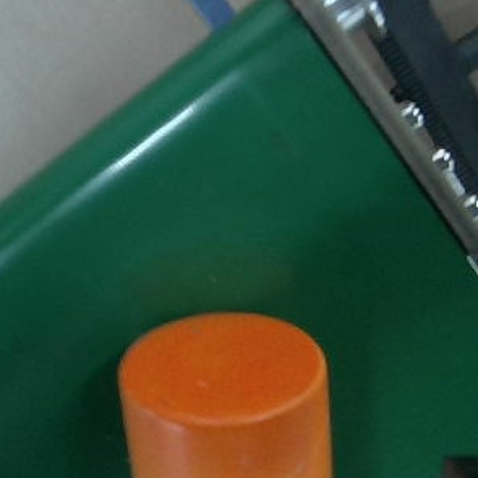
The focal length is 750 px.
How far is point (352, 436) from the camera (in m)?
0.195
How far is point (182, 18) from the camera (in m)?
0.235
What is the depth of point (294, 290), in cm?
18.4
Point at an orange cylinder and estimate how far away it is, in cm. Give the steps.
Location: (226, 389)
Opposite edges: (131, 460), (329, 449)
Apparent size = √((329 − 131)² + (460 − 449)²) = 198 px
Real size ≈ 4.3 cm
Distance from the camera = focal length × real size ÷ apparent size = 750 × 4.3 ÷ 198 = 16.3 cm
